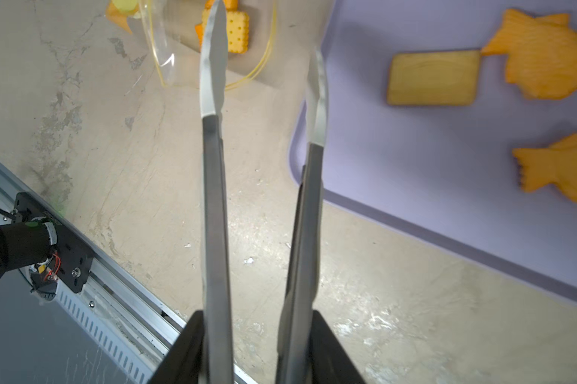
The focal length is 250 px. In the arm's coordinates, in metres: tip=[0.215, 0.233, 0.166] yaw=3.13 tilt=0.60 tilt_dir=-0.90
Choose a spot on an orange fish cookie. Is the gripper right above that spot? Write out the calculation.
Orange fish cookie: pixel (549, 62)
Where the gripper would land: (258, 328)
Gap right in the picture ≈ 0.141 m
Gap up in the picture ≈ 0.123 m
Picture right, in the arm's axes = (cos(yaw), sin(yaw)) = (cos(3.13), sin(3.13)) = (-1.000, 0.012)
Picture up, in the arm's axes = (-sin(yaw), cos(yaw)) = (-0.012, -1.000)
Move = gap right × picture right + gap up × picture up = 0.141 × (-1.000, 0.012) + 0.123 × (-0.012, -1.000) = (-0.142, -0.121) m
Target = tip + move = (0.215, 0.233) + (-0.142, -0.121) = (0.073, 0.112) m
Length of the move = √((-0.142)² + (-0.121)²) = 0.187 m
Lined up (within 0.02 m)? 0.187 ≥ 0.02, so no
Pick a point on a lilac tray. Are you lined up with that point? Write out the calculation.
Lilac tray: pixel (421, 170)
Where the gripper would land: (258, 328)
Gap right in the picture ≈ 0.076 m
Gap up in the picture ≈ 0.062 m
Picture right, in the arm's axes = (cos(yaw), sin(yaw)) = (cos(3.13), sin(3.13)) = (-1.000, 0.012)
Picture up, in the arm's axes = (-sin(yaw), cos(yaw)) = (-0.012, -1.000)
Move = gap right × picture right + gap up × picture up = 0.076 × (-1.000, 0.012) + 0.062 × (-0.012, -1.000) = (-0.077, -0.061) m
Target = tip + move = (0.215, 0.233) + (-0.077, -0.061) = (0.138, 0.172) m
Length of the move = √((-0.077)² + (-0.061)²) = 0.098 m
Lined up (within 0.02 m)? 0.098 ≥ 0.02, so no
